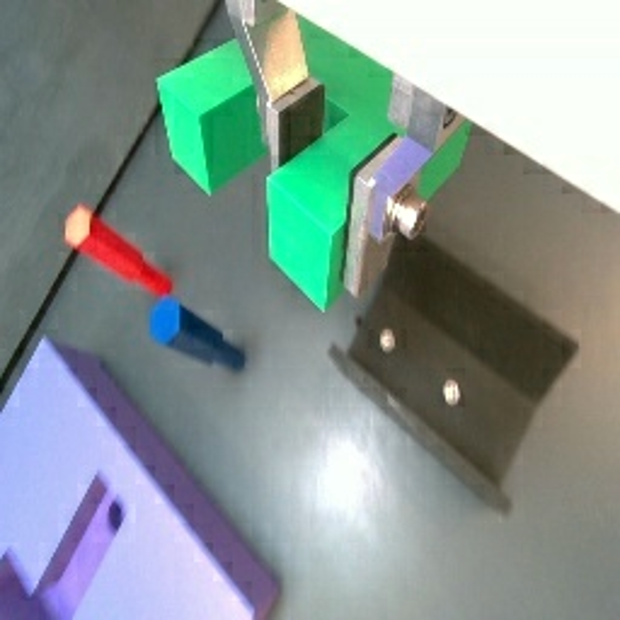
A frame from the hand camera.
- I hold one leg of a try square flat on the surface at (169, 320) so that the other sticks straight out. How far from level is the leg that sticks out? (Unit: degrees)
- 88°
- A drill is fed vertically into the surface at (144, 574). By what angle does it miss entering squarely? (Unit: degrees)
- 0°
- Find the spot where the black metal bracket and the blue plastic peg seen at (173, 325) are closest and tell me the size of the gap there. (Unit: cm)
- 7.7 cm
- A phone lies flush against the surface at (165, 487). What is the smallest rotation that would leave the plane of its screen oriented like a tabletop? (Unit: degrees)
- 89°
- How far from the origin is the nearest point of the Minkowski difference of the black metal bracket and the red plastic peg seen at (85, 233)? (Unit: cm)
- 16.3 cm
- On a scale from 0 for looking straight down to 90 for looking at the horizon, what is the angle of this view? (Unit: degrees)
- 21°
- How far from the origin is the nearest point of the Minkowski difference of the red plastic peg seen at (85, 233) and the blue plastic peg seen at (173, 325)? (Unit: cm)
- 6.9 cm
